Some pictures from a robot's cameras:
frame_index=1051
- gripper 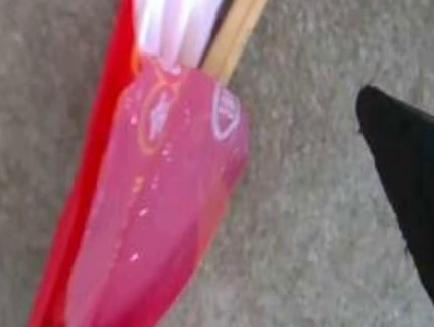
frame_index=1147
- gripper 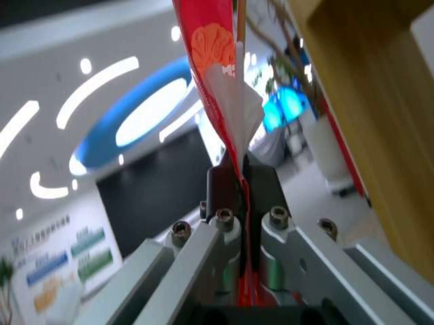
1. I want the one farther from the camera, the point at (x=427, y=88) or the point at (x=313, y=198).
the point at (x=313, y=198)
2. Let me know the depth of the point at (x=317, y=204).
approximately 167.5cm
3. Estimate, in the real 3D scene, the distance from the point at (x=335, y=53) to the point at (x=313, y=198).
approximately 150.1cm
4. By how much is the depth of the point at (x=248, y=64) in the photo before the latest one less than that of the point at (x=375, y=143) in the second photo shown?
32.6cm
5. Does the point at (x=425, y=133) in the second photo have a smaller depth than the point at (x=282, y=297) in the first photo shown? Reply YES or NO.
NO
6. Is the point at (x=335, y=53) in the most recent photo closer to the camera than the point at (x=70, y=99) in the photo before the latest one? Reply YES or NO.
NO
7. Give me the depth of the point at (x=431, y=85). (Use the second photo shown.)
approximately 60.7cm
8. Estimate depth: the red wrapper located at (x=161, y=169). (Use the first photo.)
approximately 13.7cm
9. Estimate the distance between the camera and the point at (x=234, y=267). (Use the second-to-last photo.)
approximately 19.6cm
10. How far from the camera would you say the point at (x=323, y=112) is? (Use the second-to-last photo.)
approximately 19.2cm
